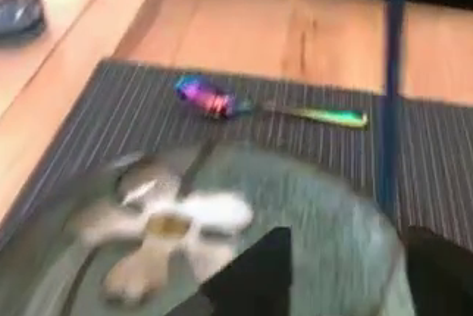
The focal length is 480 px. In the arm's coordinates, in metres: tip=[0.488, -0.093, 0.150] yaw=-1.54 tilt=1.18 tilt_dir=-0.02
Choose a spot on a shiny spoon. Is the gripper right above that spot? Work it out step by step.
Shiny spoon: pixel (257, 106)
Where the gripper would land: below the picture
Gap right in the picture ≈ -0.031 m
Gap up in the picture ≈ 0.222 m
Picture right, in the arm's axes = (cos(yaw), sin(yaw)) = (cos(-1.54), sin(-1.54)) = (0.031, -1.000)
Picture up, in the arm's axes = (-sin(yaw), cos(yaw)) = (1.000, 0.031)
Move = gap right * picture right + gap up * picture up = -0.031 * (0.031, -1.000) + 0.222 * (1.000, 0.031) = (0.221, 0.038) m
Target = tip + move = (0.488, -0.093) + (0.221, 0.038) = (0.709, -0.055) m
Length of the move = sqrt(0.221^2 + 0.038^2) = 0.224 m
Lined up (within 0.02 m)? 0.224 >= 0.02, so no
